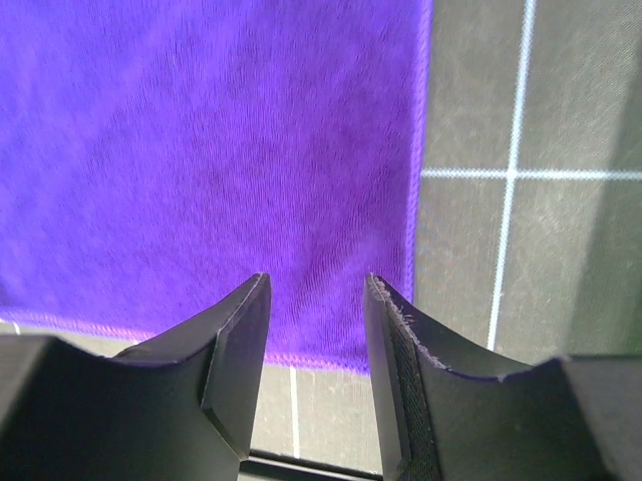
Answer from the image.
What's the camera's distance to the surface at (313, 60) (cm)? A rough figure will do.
About 18 cm.

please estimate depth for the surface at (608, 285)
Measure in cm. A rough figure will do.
About 17 cm.

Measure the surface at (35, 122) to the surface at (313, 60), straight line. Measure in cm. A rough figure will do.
About 17 cm.

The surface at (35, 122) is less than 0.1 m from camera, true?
No.

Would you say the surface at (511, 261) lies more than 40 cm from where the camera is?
No.

